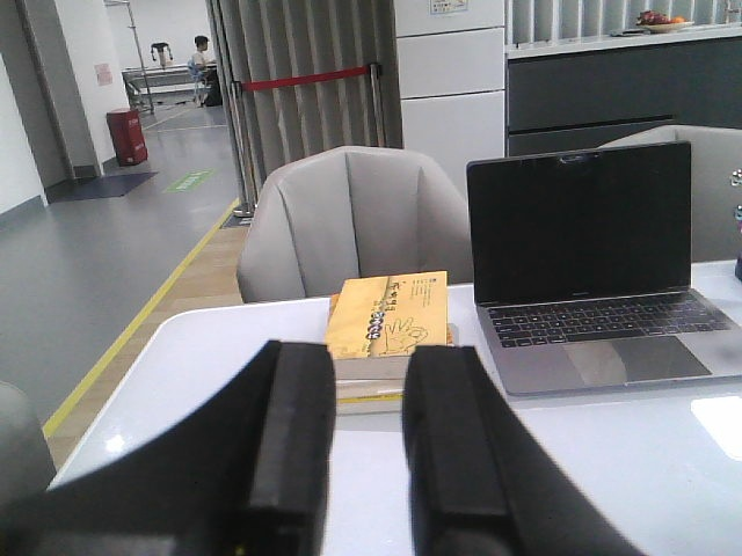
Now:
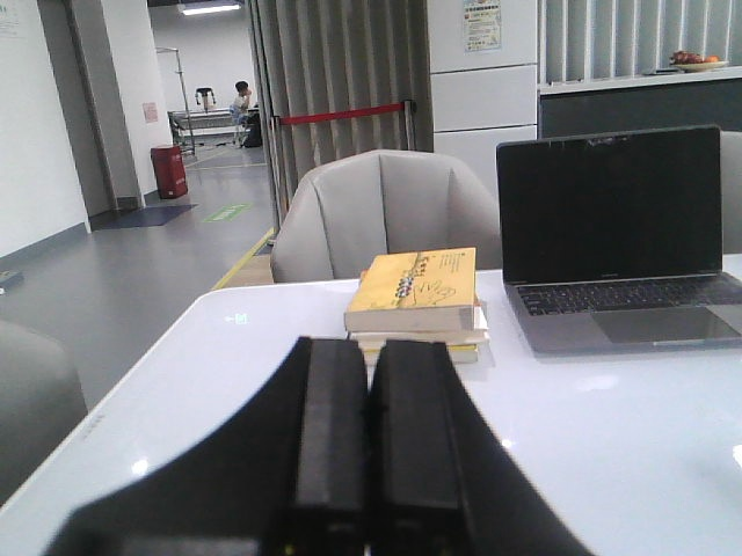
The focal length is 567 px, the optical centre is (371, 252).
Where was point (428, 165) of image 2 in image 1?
[396, 163]
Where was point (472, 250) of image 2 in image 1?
[443, 274]
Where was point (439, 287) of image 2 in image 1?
[411, 327]
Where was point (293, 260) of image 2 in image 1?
[260, 268]
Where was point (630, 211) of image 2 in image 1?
[601, 230]
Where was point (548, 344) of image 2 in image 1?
[521, 384]
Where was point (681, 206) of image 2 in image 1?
[651, 224]
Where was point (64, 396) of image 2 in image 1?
[24, 444]
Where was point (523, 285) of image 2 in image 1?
[495, 307]
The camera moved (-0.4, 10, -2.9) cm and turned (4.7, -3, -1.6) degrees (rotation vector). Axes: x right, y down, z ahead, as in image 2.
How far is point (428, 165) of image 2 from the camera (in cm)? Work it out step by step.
Same point in image 1: (396, 163)
Lens distortion: small
Without the rotation = (396, 163) rotated by (-4.7, 3, 1.6) degrees = (427, 211)
Shift in y = 211 - 165 = 46 px
Pixels from centre = 211 - 252 = -41 px
Depth = (focal length · move down - pixels from centre · move ahead) / shift = (567 · 10 - (-41) · (-2.9)) / 46 = (5670 - 118.9) / 46 = 5551.1 / 46 = 120.7 cm
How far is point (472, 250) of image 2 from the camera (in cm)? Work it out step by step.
Same point in image 1: (443, 274)
Lens distortion: small
Without the rotation = (443, 274) rotated by (-4.7, 3, 1.6) degrees = (473, 324)
Shift in y = 324 - 250 = 74 px
Pixels from centre = 324 - 252 = 72 px
Depth = (focal length · move down - pixels from centre · move ahead) / shift = (567 · 10 - 72 · (-2.9)) / 74 = (5670 - (-208.8)) / 74 = 5878.8 / 74 = 79.4 cm
